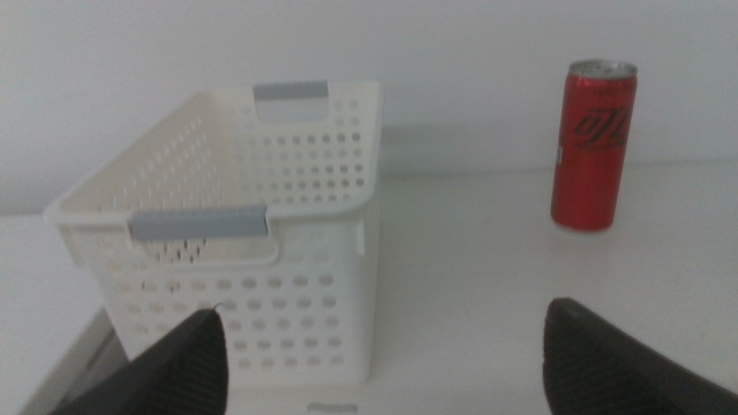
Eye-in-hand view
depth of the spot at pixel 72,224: 0.272 meters
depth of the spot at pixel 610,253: 0.470 meters
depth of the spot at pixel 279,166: 0.545 meters
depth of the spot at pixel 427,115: 0.609 meters
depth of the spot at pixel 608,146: 0.441 meters
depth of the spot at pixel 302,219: 0.261 meters
